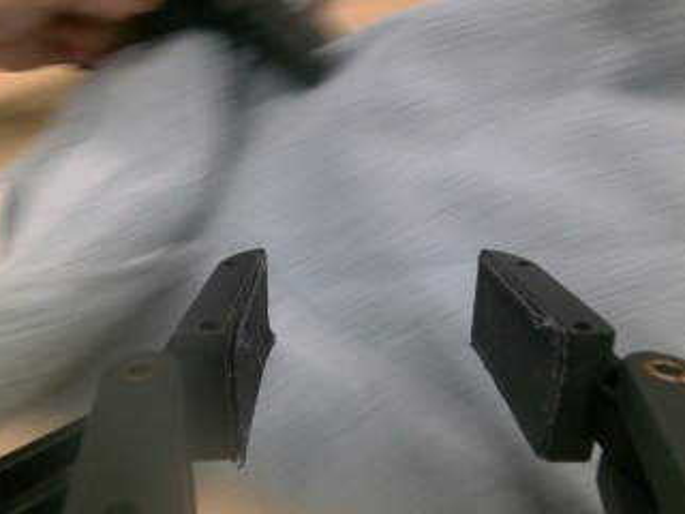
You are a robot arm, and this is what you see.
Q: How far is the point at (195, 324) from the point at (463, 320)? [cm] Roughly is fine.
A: ~11 cm
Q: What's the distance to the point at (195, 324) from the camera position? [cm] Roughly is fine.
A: ~7 cm
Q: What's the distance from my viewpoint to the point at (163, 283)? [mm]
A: ~190 mm
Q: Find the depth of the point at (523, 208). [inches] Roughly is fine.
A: ~7 in
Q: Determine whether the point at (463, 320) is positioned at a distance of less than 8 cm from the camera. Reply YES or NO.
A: NO
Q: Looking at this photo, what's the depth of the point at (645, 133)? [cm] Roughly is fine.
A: ~17 cm
